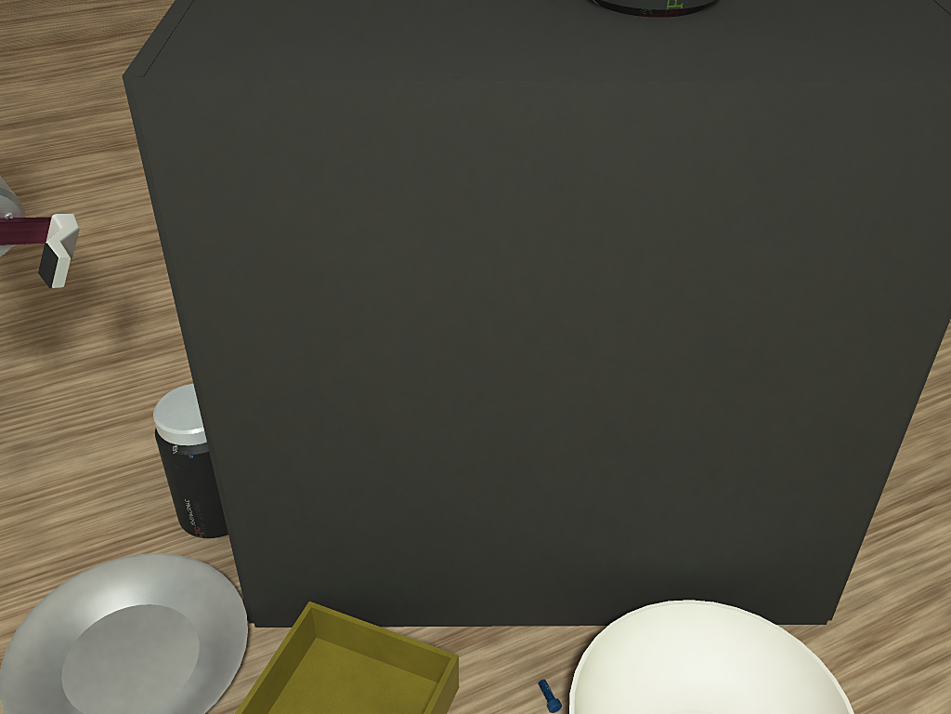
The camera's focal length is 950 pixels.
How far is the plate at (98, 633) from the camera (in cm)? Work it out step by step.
Physical size: about 16.0 cm
Edges: (15, 633), (247, 633)
Size in pixels = 247 - 15 = 232 px
Depth = focal length * physical size / size in pixels = 950 * 16.0 / 232 = 65.5 cm
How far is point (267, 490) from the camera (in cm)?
59.8
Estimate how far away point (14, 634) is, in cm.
65.9
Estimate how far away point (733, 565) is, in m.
0.649
